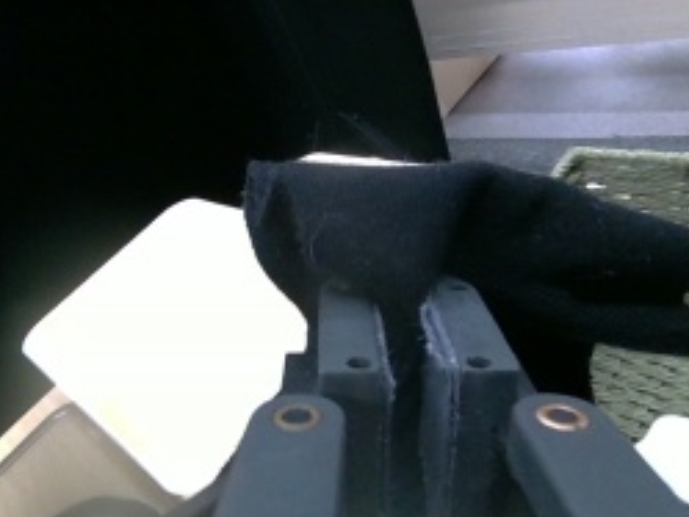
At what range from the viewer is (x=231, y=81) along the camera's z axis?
62.20 inches

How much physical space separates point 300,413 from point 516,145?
175.6 cm

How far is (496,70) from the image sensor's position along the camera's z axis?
2.089 metres

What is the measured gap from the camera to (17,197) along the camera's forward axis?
1.259m

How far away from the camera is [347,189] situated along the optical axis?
4.33 inches

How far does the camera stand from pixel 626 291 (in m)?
0.113

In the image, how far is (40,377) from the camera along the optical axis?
4.427 ft

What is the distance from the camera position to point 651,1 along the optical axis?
1334 mm

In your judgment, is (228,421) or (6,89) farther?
(6,89)

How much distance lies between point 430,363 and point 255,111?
1636 millimetres

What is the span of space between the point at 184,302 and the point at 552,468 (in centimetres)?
49.8

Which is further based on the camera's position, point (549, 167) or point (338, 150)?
point (338, 150)

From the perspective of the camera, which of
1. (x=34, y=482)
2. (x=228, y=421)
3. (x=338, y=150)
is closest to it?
(x=228, y=421)

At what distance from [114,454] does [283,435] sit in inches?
17.74

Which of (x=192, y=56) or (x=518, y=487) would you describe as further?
(x=192, y=56)

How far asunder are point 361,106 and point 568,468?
158.4 centimetres

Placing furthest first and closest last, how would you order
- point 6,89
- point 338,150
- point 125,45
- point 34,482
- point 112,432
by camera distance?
point 338,150 → point 125,45 → point 6,89 → point 34,482 → point 112,432

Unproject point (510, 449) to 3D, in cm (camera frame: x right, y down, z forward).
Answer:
(2.0, 2.3, 7.1)

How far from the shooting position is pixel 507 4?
154.0cm

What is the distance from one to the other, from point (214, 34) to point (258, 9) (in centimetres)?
12.8

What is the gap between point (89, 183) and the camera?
4.477ft

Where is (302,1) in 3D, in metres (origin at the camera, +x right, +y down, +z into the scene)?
(-0.098, -0.608, 1.443)

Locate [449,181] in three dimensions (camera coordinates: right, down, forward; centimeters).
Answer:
(1.8, -1.4, 10.6)
